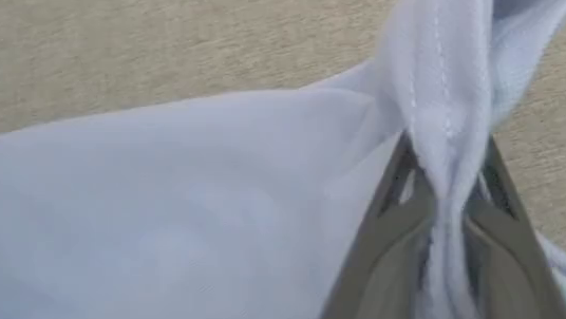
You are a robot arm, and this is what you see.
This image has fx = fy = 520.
| range to the spot at (262,76) | 19.7cm. |
| the spot at (262,206) depth | 17.4cm. |
| Euclidean distance the spot at (52,261) to the spot at (175,26) | 9.0cm. |
| the spot at (331,141) ↔ the spot at (45,237) distance | 9.4cm. |
| d(the spot at (262,206), the spot at (262,76)) | 5.0cm. |
